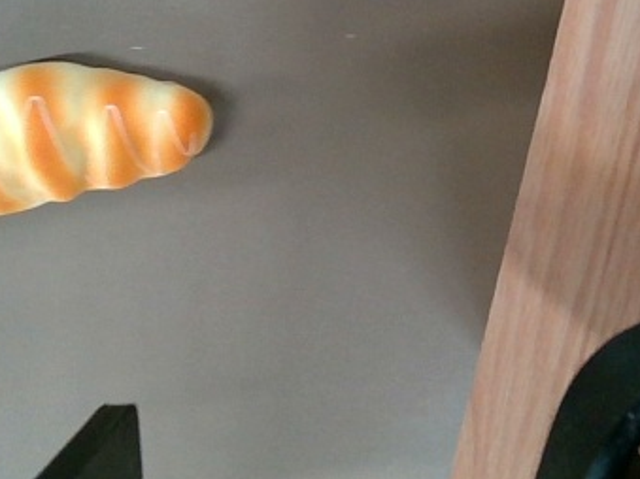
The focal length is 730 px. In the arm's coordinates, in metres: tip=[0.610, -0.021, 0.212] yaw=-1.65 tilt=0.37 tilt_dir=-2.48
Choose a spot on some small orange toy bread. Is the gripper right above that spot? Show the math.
Small orange toy bread: at (48, 132)
Spot straight below the gripper: (263, 75)
Error right in the picture ~ -0.090 m
Error up in the picture ~ -0.003 m
Picture right, in the arm's axes = (cos(yaw), sin(yaw)) = (cos(-1.65), sin(-1.65)) = (-0.079, -0.997)
Picture up, in the arm's axes = (-sin(yaw), cos(yaw)) = (0.997, -0.079)
Move = error right * picture right + error up * picture up = -0.090 * (-0.079, -0.997) + (-0.003) * (0.997, -0.079) = (0.004, 0.090) m
Target = tip + move = (0.610, -0.021) + (0.004, 0.090) = (0.614, 0.069) m
Distance to move = sqrt(0.004**2 + 0.090**2) = 0.090 m
Lined up (within 0.02 m)? 0.090 >= 0.02, so no
